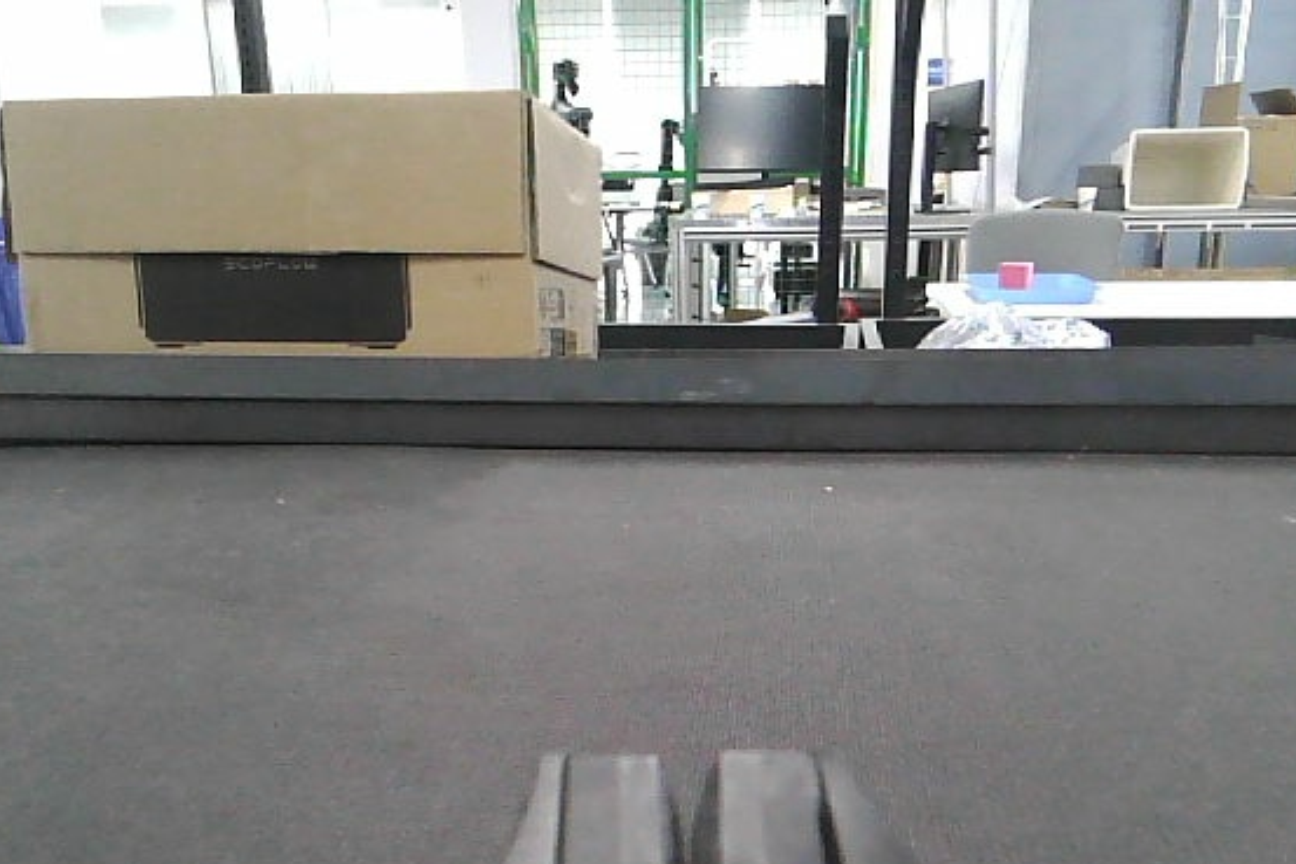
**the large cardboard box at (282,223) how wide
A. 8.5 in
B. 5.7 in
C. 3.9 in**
A. 8.5 in

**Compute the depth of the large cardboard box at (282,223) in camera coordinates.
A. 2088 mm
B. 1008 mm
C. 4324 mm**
B. 1008 mm

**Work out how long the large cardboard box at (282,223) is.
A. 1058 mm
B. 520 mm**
B. 520 mm

